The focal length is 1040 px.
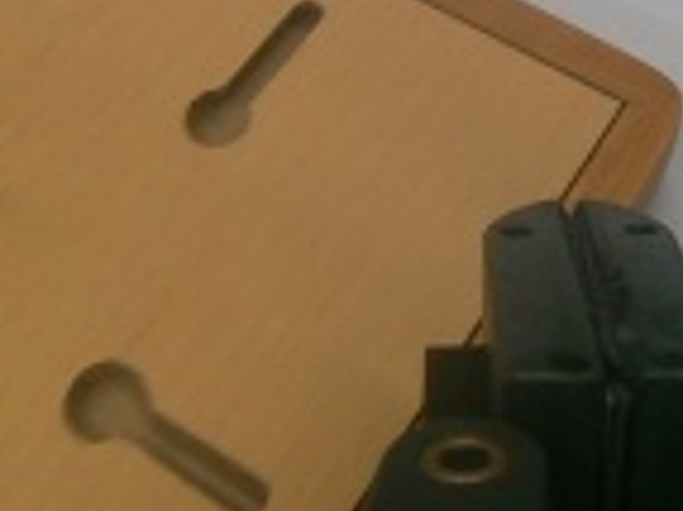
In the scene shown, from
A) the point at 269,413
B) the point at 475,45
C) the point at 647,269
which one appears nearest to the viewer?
the point at 647,269

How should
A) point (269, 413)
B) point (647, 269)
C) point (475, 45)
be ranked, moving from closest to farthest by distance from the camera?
1. point (647, 269)
2. point (269, 413)
3. point (475, 45)

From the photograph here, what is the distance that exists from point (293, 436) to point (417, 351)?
0.065 ft

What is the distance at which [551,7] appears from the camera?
0.19 m

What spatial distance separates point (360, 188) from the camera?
15.3cm

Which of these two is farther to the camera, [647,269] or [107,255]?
[107,255]

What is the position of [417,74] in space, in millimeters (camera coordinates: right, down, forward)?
(12, -28, 160)

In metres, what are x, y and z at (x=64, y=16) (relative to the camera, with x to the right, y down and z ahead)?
(-0.043, -0.038, 0.169)

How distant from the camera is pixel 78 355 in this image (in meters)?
0.14

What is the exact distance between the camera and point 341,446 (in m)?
0.14

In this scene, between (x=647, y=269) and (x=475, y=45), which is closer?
(x=647, y=269)

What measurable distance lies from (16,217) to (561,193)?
3.07 inches

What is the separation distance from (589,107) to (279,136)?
0.05m

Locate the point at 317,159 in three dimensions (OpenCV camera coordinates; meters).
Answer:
(-0.003, -0.014, 0.155)

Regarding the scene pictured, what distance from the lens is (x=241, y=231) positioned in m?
0.15

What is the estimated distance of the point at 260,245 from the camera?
0.15 m

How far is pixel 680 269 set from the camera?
0.09 m

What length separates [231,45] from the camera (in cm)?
16.5

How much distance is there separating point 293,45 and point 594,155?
50mm

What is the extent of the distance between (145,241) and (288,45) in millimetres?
39

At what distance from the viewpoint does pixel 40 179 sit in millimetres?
157
